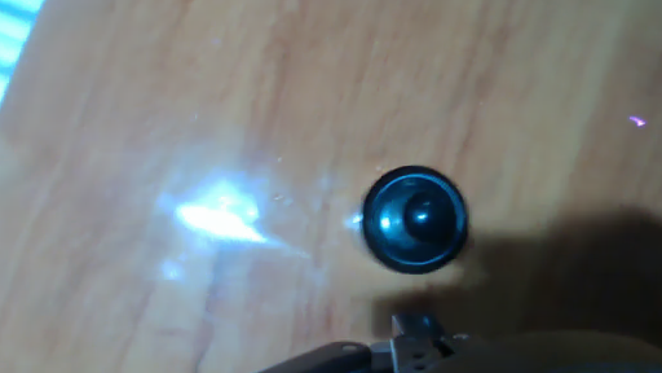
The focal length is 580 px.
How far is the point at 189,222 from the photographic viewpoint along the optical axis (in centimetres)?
45.1

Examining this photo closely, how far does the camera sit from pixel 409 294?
45.3 cm

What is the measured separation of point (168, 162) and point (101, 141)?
5.5 cm

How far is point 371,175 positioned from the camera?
0.46 meters

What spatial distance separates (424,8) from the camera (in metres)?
0.47

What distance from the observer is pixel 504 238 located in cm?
45.9

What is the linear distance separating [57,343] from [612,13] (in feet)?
1.65

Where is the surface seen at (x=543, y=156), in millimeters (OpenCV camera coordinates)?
(167, -24, 464)

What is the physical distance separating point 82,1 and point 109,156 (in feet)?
0.41

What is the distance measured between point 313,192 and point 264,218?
4.3cm

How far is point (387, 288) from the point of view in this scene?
1.485 ft

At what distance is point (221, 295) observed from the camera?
44.7 cm

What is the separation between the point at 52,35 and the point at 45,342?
9.41 inches

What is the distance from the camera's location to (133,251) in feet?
1.47

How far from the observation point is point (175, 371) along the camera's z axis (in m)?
0.44

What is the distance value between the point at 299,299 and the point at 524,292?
0.571 ft

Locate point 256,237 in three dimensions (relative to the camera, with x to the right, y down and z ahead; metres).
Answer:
(-0.058, 0.040, 0.452)

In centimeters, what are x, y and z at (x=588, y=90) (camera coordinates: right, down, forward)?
(20.3, -7.6, 46.9)
